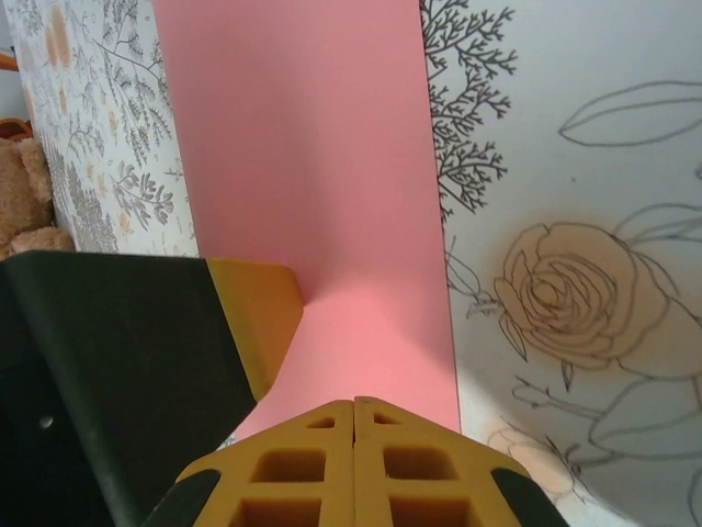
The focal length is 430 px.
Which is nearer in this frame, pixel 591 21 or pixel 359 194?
pixel 591 21

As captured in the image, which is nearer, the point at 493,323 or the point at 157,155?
the point at 493,323

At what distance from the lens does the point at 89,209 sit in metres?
0.353

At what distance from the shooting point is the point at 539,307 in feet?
0.266

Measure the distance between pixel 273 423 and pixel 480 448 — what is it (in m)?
0.123

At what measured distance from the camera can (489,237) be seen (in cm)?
8.5

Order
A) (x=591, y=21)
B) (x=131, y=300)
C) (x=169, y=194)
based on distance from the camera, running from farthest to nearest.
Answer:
(x=169, y=194)
(x=131, y=300)
(x=591, y=21)

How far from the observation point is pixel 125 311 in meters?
0.085

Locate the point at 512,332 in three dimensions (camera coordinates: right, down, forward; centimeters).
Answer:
(3.2, 1.4, 8.6)

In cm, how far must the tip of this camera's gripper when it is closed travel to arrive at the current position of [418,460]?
2.3

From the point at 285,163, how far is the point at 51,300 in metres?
0.073

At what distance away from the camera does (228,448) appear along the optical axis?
7.0 cm

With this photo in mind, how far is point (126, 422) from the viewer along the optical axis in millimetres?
83

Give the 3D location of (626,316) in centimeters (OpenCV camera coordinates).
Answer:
(4.5, 0.9, 7.0)

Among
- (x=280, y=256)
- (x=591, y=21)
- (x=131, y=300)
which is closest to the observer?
(x=591, y=21)

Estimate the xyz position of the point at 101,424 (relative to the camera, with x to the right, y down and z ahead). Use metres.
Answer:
(-0.047, 0.031, 0.081)

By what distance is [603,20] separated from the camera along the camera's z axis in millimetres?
63

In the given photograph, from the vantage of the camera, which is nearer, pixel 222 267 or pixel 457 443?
pixel 457 443

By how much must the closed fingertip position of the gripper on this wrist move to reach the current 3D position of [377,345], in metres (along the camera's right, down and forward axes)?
(0.006, -0.012, 0.024)

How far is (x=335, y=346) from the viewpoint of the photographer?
0.433ft

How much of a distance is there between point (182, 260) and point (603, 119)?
8.3cm

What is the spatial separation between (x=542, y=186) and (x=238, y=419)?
0.260 ft

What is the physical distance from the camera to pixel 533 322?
0.082 m

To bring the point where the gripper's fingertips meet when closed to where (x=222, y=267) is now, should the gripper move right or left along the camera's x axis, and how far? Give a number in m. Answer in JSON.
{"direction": "left", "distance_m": 0.030}

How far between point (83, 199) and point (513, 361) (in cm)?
38.1

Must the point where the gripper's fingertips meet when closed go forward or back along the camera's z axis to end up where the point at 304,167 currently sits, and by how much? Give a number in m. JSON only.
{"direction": "forward", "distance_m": 0.031}
